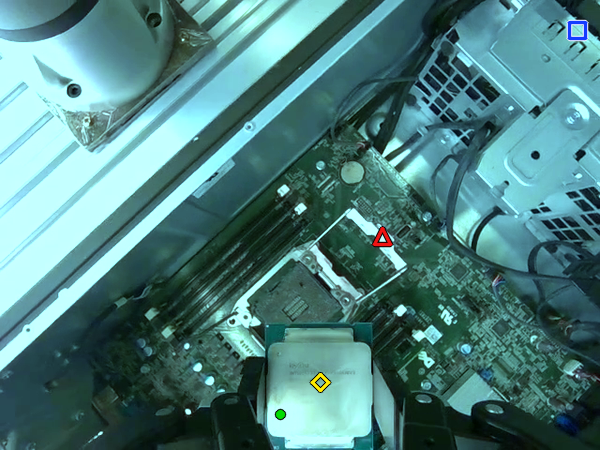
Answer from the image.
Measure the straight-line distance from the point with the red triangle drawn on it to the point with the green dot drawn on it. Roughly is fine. Roughly 20 centimeters
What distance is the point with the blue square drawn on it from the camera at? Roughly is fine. Roughly 23 centimeters
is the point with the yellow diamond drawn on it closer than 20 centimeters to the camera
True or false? True
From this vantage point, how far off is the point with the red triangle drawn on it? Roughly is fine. Roughly 31 centimeters
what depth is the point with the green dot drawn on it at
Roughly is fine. Roughly 15 centimeters
